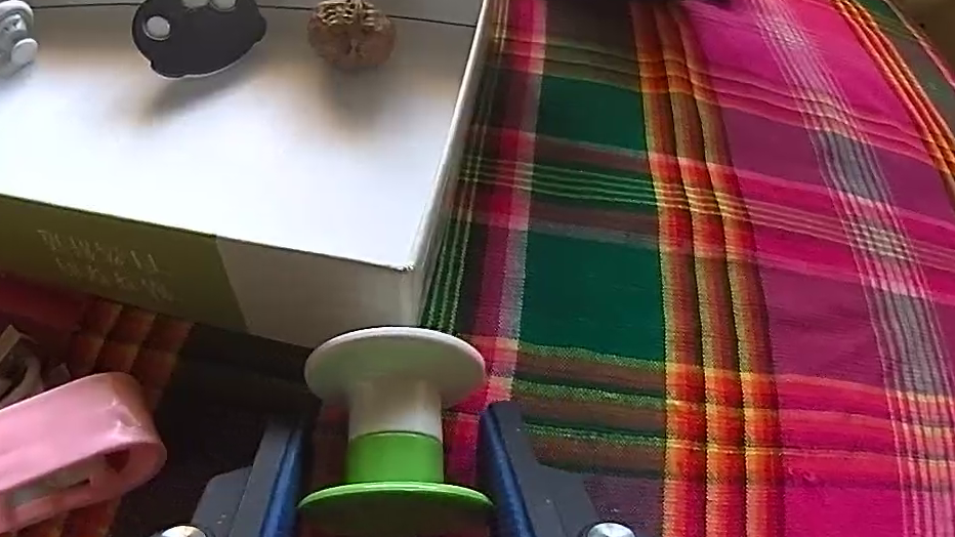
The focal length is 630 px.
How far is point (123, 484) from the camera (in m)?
0.119
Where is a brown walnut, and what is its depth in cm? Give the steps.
Location: (353, 34)
Opposite edges: (308, 33), (395, 33)
Size in pixels = 395 − 308 = 87 px
True size ≈ 2.8 cm
Distance = focal length × true size / size in pixels = 630 × 2.8 / 87 = 20.3 cm
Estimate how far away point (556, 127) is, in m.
0.192
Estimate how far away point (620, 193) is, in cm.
17.3
